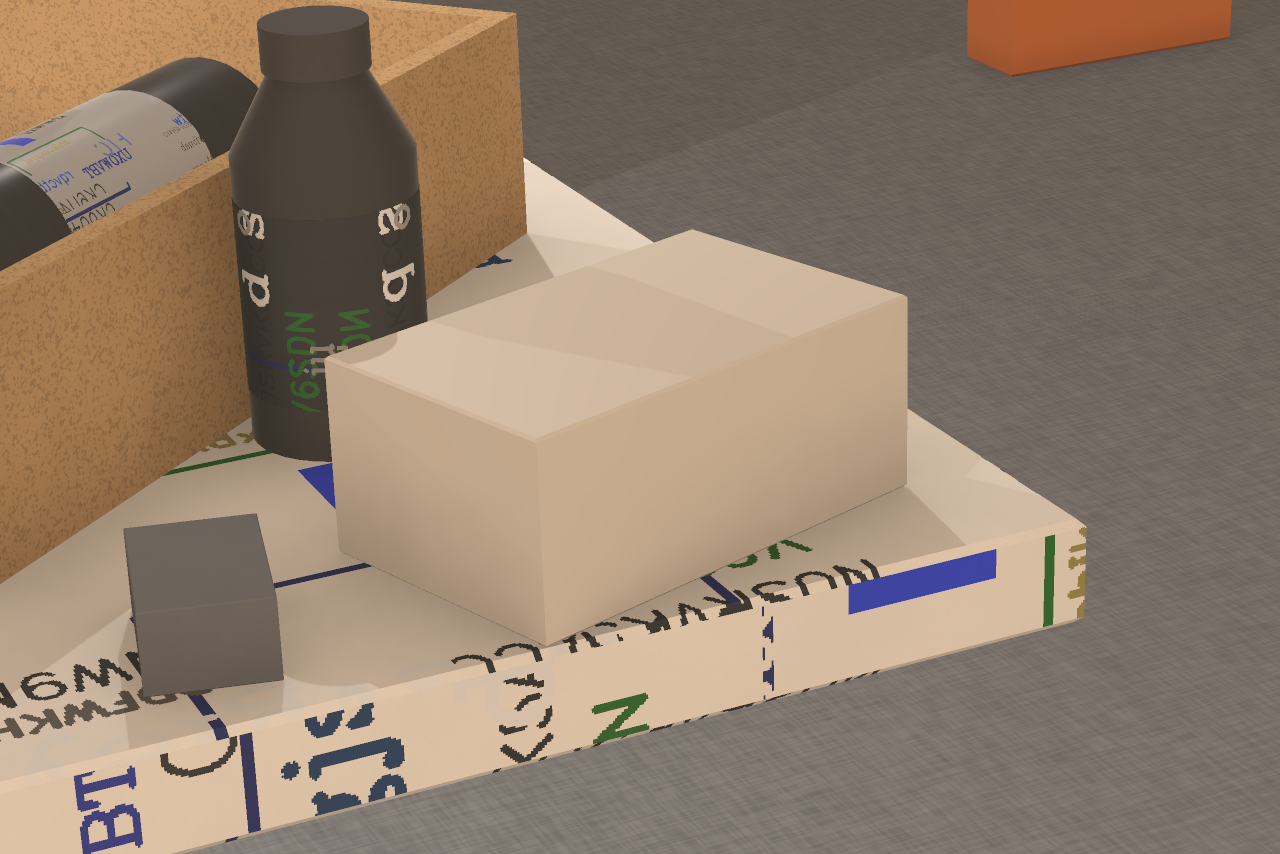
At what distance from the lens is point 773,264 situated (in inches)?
32.11

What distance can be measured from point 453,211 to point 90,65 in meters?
0.171

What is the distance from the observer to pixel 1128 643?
2145 mm

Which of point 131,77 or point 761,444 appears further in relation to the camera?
point 131,77

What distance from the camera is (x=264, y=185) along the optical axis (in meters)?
0.813

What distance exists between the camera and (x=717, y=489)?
0.759 metres

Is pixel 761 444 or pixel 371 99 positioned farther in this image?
pixel 371 99

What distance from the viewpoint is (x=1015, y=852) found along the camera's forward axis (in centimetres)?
189.0

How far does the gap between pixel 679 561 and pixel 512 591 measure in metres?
0.047

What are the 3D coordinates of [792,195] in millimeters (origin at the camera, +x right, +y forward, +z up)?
(154, 3078, 234)

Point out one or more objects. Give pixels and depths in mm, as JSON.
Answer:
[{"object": "box", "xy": [617, 430], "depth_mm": 728}, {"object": "bottle", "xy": [320, 220], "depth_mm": 813}]

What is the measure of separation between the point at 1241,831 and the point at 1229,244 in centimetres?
110.1

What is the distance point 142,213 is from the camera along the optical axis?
80.8cm

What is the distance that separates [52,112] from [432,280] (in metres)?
0.192

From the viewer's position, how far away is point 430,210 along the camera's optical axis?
0.950m

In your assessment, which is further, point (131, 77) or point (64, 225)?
point (131, 77)

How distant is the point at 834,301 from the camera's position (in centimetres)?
78.8

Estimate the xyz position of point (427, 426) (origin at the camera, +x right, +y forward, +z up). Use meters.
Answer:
(-0.052, 0.740, 0.000)
